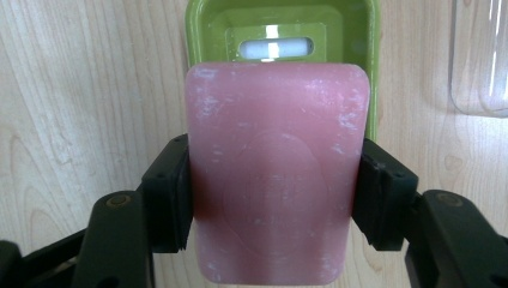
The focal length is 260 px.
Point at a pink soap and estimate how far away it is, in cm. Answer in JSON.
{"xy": [277, 113], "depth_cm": 6.2}
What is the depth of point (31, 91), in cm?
14.4
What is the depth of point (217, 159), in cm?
6.7
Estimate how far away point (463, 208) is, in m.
0.06
